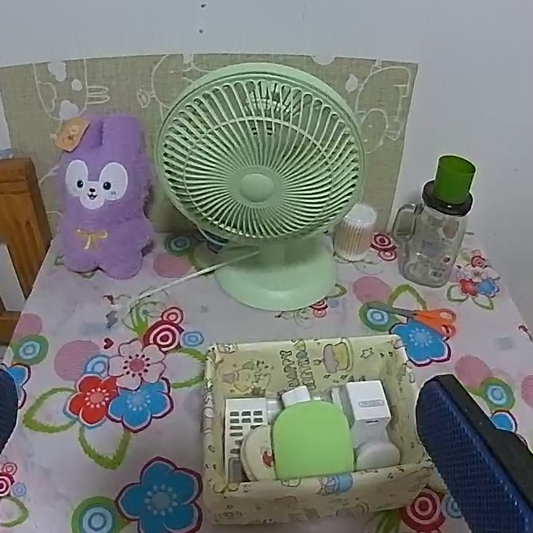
<question>Which of the purple plush rabbit or the green fan does not have the other one to its right, from the camera's view?</question>
<answer>The green fan.</answer>
<question>If you read the photo like a line of English text, does the purple plush rabbit come before or after the middle?</question>
<answer>Before.</answer>
